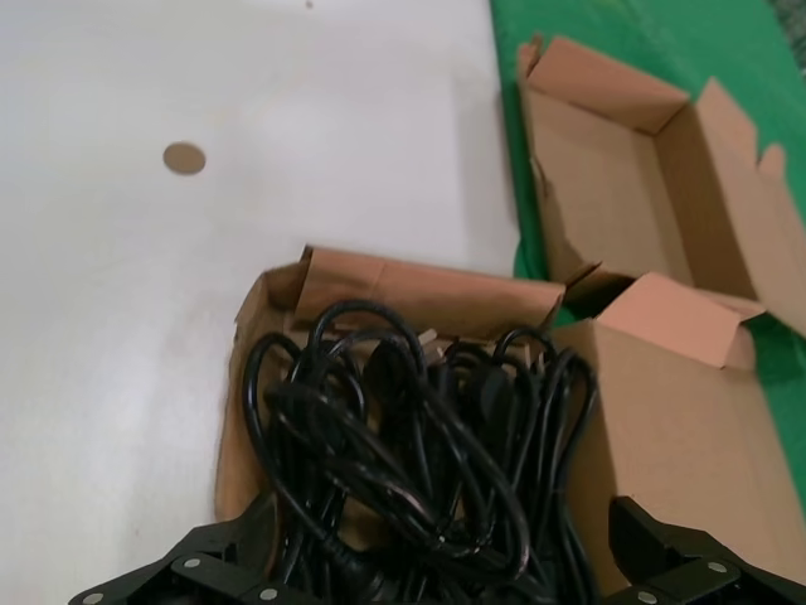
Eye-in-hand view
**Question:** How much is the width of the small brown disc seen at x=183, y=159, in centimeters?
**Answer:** 2.6 centimeters

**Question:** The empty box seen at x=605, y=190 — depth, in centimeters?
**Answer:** 47.1 centimeters, roughly.

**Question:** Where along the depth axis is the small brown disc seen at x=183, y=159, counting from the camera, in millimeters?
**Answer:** Somewhere near 323 millimeters.

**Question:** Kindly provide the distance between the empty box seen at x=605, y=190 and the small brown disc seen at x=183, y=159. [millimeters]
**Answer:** Around 369 millimeters, point to point.

